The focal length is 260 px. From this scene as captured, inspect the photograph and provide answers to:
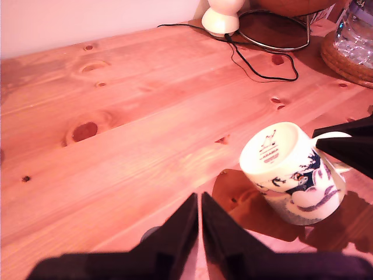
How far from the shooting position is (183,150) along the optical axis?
363mm

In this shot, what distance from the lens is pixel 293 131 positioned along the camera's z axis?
0.834 ft

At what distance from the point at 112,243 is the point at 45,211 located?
8.2cm

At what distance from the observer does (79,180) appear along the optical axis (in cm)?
31.5

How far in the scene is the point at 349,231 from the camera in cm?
31.4

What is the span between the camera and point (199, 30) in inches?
23.31

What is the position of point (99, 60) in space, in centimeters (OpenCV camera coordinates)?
(-16.6, -15.3, 47.4)

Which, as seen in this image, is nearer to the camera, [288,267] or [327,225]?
[288,267]

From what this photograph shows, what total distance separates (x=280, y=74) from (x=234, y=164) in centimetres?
25.5

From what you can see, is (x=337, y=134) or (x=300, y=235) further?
(x=300, y=235)

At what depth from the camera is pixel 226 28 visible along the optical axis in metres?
0.571

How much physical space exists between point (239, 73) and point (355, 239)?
0.330 meters

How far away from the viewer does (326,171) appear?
0.825ft

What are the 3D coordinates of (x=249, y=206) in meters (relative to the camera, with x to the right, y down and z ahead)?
(0.069, 0.075, 0.319)

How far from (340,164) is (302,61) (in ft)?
1.214

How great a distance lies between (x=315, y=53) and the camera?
59.0cm

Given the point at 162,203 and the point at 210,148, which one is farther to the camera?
the point at 210,148
